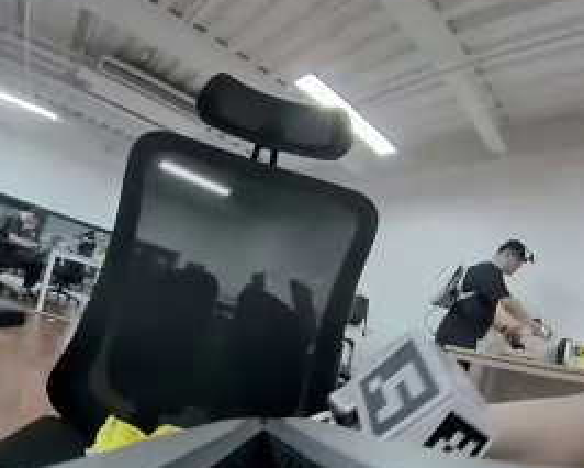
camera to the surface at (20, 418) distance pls Approximately 100.9 centimeters.
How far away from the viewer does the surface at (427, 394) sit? Approximately 17.5 centimeters.
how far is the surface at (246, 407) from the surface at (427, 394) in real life Approximately 42.3 centimeters.
